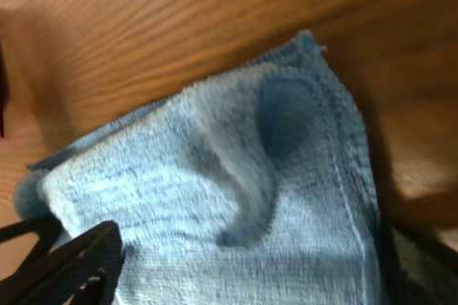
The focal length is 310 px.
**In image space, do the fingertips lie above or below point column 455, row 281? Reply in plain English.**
In the photo, the fingertips are above point column 455, row 281.

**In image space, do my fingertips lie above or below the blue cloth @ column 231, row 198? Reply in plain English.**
In the picture, the fingertips are below the blue cloth @ column 231, row 198.

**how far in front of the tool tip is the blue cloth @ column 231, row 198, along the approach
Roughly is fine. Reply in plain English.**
The approach depth from the fingertips to the blue cloth @ column 231, row 198 is about 0.02 m.

